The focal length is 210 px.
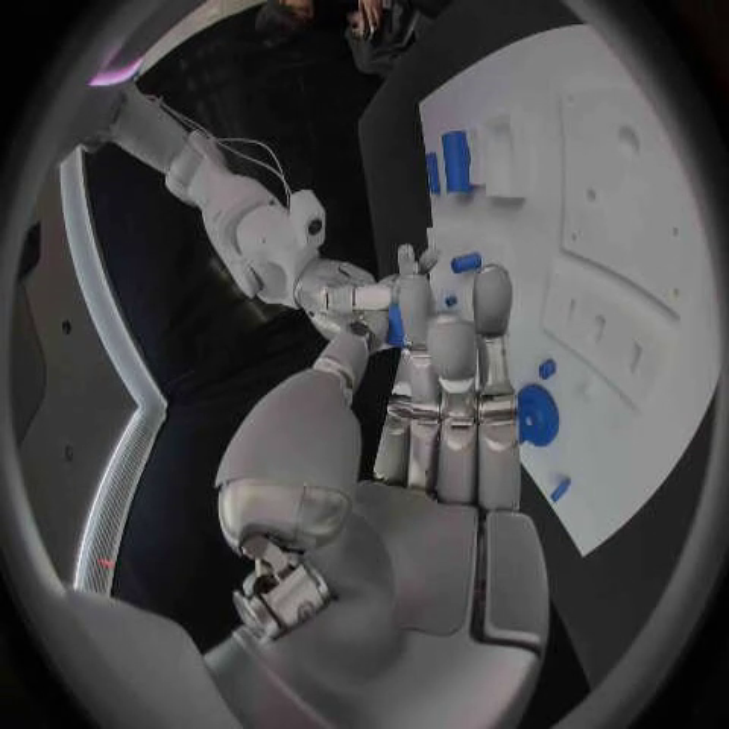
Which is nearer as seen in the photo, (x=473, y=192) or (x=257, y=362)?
(x=473, y=192)

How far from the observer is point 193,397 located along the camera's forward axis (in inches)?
49.36

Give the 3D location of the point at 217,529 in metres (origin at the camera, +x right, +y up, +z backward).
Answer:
(-0.624, -0.550, -0.612)

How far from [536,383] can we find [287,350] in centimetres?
153.3

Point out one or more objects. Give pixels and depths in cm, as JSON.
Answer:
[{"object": "round blue disc", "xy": [536, 413], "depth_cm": 17.2}]

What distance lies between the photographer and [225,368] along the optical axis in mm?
1389

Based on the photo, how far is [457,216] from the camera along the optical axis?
0.237m

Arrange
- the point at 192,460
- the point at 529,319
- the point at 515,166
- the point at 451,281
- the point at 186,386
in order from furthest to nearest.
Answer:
1. the point at 186,386
2. the point at 192,460
3. the point at 451,281
4. the point at 529,319
5. the point at 515,166

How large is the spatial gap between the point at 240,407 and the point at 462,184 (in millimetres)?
1349

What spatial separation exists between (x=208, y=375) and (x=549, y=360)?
1873 millimetres

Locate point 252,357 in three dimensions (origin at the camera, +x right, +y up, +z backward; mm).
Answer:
(-898, 43, -1458)

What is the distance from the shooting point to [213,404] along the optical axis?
1.172 metres

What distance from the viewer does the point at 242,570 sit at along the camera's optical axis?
1.686 ft

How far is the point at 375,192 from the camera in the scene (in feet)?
1.649

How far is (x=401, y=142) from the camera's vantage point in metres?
0.310

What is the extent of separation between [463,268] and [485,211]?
6.4cm

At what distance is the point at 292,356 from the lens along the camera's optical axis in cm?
143.5

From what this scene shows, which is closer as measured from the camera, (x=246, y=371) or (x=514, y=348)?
(x=514, y=348)
